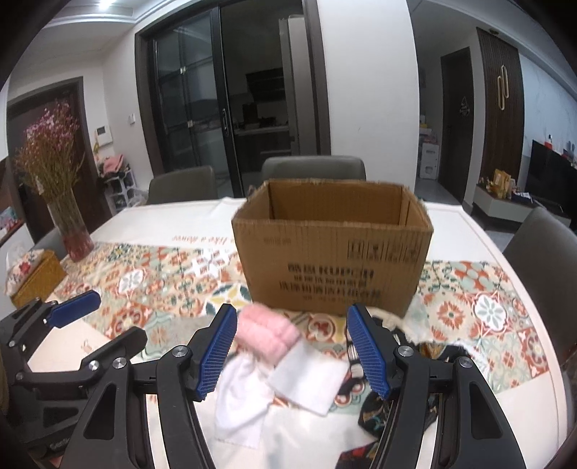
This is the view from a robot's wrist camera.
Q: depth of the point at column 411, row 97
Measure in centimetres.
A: Approximately 99.9 cm.
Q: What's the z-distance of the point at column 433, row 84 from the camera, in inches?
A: Approximately 90.1 in.
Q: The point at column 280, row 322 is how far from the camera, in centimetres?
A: Estimated at 24.9 cm.
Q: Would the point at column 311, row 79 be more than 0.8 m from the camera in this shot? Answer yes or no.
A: Yes.
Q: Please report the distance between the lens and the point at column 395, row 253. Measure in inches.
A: Approximately 8.7 in.
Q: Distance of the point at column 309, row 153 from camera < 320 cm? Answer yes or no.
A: Yes.
